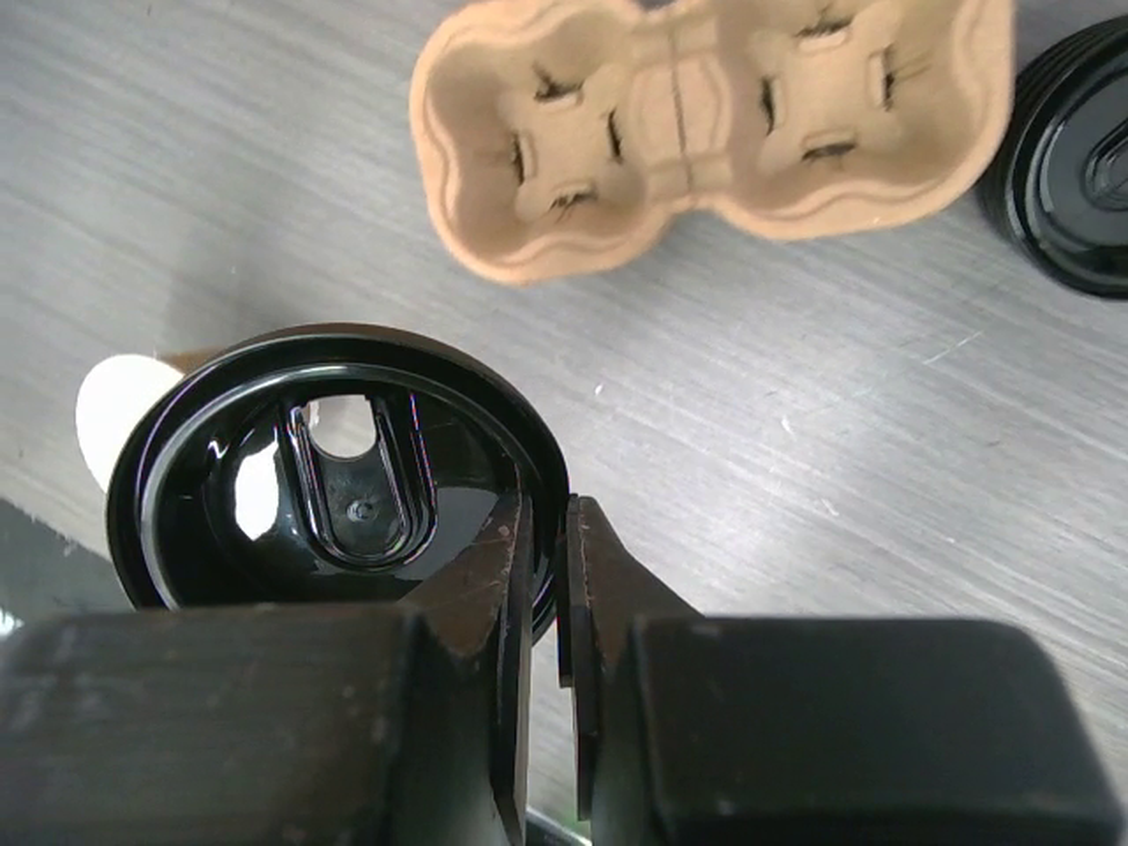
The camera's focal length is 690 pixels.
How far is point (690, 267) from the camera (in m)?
0.329
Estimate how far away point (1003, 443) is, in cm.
31.8
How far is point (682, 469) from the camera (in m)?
0.362
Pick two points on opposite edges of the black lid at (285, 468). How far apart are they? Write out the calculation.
Actual size ~ 8.5 cm
Edges: (119, 457), (566, 487)
Size in pixels = sqrt((566 - 119)**2 + (487 - 457)**2) = 448 px
